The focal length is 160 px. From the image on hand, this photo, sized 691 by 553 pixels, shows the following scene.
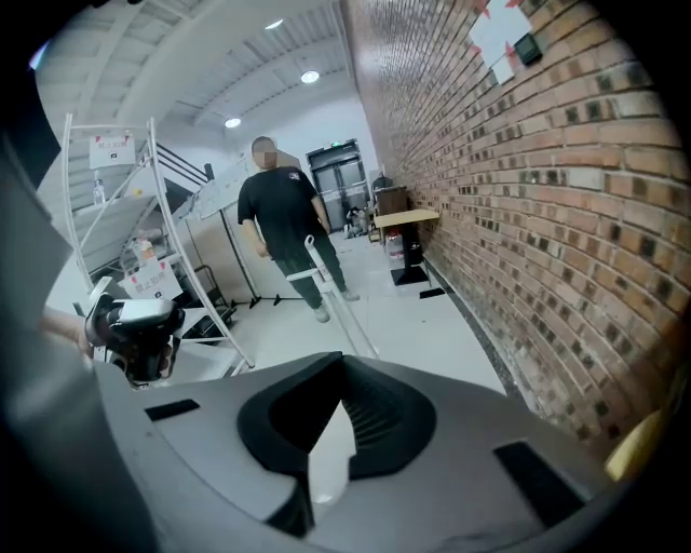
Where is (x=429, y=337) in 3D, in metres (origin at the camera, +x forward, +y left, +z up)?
(1.008, -0.609, -0.435)

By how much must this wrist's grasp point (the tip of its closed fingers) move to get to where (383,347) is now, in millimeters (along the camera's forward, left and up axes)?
(943, -301, -447)

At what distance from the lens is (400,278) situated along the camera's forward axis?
178.6 cm

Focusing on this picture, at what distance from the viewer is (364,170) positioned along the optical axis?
4870 millimetres

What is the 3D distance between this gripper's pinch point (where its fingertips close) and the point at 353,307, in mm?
1483

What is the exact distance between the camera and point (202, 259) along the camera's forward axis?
2.09m

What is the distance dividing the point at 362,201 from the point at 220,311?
525.0cm

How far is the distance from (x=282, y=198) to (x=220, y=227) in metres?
1.34

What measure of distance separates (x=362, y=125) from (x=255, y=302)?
5.93 m

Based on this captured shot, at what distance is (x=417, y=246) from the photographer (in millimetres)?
2023

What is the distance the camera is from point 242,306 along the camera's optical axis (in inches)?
85.39

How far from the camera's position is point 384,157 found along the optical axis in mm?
3151

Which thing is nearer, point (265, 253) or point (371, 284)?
point (265, 253)

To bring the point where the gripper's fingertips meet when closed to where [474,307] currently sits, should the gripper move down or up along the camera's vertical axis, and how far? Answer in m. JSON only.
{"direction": "down", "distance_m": 0.167}

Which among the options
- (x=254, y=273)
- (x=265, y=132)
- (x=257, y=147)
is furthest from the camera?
(x=265, y=132)

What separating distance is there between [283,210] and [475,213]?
1225mm

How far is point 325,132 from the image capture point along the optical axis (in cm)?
441.8

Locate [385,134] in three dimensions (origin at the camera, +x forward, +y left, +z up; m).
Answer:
(2.343, -0.808, 2.525)

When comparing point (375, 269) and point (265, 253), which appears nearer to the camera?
point (265, 253)

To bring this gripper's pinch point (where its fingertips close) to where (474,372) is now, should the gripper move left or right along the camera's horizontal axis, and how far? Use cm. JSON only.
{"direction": "right", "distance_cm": 75.8}

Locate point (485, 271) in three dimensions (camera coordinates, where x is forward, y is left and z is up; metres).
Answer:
(0.750, -0.821, 0.018)

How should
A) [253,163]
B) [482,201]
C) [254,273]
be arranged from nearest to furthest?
[482,201], [253,163], [254,273]

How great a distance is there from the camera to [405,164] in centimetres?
186.9

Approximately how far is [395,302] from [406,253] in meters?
0.64

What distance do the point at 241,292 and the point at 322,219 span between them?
172.9 cm

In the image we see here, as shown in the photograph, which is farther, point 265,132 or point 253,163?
point 265,132

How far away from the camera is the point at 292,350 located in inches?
48.09
